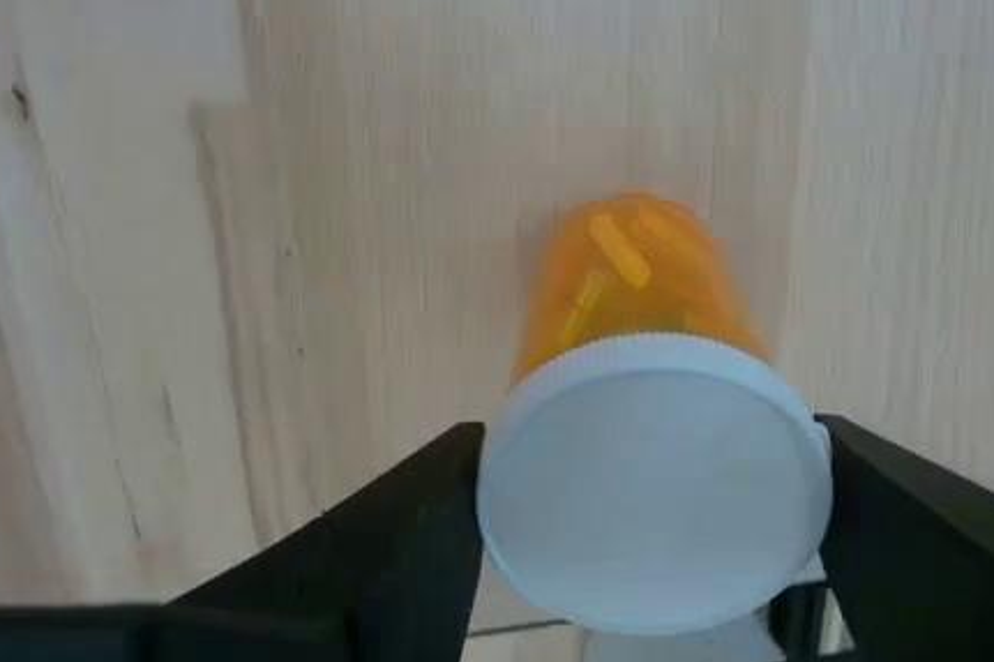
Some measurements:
1. Fingertips: closer than 40 mm to the white cap? Yes or no?
yes
